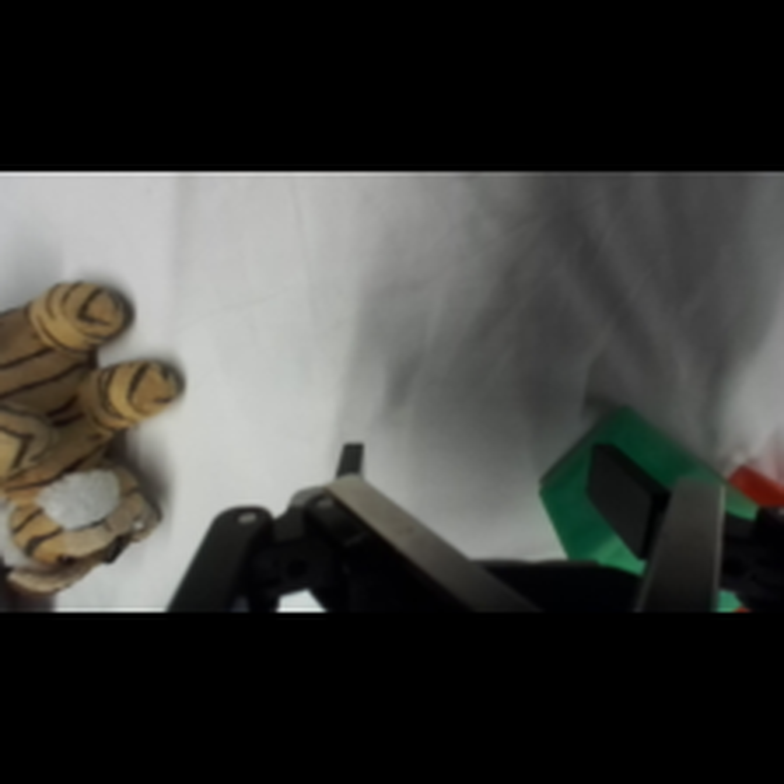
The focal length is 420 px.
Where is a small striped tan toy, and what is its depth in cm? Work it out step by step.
Location: (68, 509)
Edge pixels: (90, 572), (91, 285)
Apparent size = √((91 - 90)² + (572 - 285)²) = 287 px
Physical size ≈ 13.7 cm
Distance = focal length × physical size / apparent size = 420 × 13.7 / 287 = 20.0 cm
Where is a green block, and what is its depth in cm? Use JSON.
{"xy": [582, 530], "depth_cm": 15.9}
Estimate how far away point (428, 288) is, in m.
0.190
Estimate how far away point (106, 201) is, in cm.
20.0
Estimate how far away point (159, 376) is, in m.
0.209
